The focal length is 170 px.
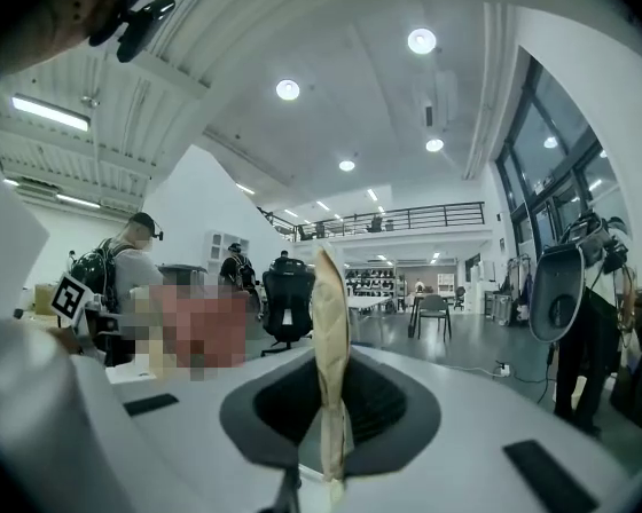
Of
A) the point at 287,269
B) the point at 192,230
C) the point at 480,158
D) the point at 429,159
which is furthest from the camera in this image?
the point at 429,159

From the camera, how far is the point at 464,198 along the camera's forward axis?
4440 mm

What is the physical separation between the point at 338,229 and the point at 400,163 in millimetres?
3505

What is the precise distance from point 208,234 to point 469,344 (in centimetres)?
497.4

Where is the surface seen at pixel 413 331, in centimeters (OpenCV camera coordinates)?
(157.4, 129.5, 257.7)

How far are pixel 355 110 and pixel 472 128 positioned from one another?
11.050ft

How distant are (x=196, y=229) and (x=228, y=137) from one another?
4.379 m

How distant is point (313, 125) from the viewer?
4.630 m

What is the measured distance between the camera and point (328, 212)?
8524 mm

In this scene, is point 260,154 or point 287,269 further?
point 260,154

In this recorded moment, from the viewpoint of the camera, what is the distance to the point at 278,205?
901.7 centimetres

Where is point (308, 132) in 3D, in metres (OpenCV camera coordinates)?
(-0.439, -3.994, 4.906)

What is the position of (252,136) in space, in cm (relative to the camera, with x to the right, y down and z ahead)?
(-238.9, -410.4, 513.1)

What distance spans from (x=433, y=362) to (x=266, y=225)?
15.141ft

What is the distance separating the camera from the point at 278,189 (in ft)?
26.032

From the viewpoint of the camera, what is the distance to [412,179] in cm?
571.6

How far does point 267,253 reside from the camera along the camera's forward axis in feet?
14.932

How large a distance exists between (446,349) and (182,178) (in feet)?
17.076

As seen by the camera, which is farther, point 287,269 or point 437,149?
point 437,149

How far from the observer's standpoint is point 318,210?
339.24 inches

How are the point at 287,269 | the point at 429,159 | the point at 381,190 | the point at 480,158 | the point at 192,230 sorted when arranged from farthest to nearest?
the point at 381,190 > the point at 429,159 > the point at 480,158 > the point at 192,230 > the point at 287,269

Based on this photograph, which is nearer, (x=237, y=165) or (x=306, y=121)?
(x=306, y=121)

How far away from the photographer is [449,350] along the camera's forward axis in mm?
1807
